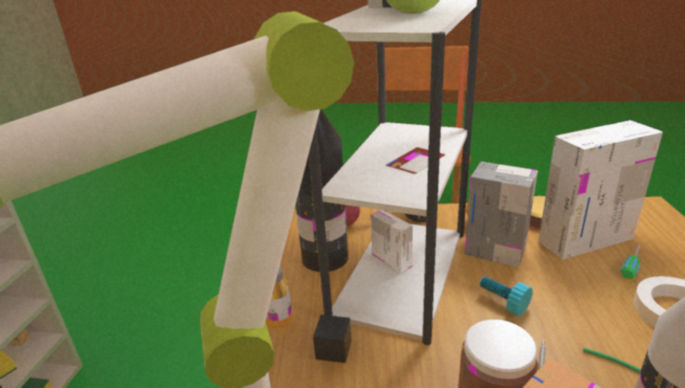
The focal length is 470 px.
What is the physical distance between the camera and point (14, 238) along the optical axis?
144.6 centimetres

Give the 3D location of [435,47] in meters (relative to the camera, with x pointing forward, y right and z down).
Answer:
(0.489, 0.096, -0.151)

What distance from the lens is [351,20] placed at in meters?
0.596

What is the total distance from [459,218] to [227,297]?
0.563 meters

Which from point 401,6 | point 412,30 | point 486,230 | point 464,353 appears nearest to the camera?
point 412,30

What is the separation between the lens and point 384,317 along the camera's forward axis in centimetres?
72.6

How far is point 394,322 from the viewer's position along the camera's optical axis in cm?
71.5

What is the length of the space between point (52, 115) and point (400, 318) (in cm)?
54.4

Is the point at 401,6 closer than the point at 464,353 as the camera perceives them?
No

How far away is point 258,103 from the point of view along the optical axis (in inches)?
14.73

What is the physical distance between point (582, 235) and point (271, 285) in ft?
2.013

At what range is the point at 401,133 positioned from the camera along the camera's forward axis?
32.36 inches

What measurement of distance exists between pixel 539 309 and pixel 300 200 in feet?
1.363

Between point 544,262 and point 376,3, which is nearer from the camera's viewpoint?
point 376,3

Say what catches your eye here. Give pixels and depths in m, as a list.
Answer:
- box [499,212]: 0.800 m
- cube [332,339]: 0.646 m
- card [412,161]: 0.717 m

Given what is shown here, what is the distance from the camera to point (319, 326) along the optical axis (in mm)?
667

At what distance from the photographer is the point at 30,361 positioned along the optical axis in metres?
1.520

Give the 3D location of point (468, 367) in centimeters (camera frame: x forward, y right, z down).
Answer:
(53.5, 14.2, 19.5)
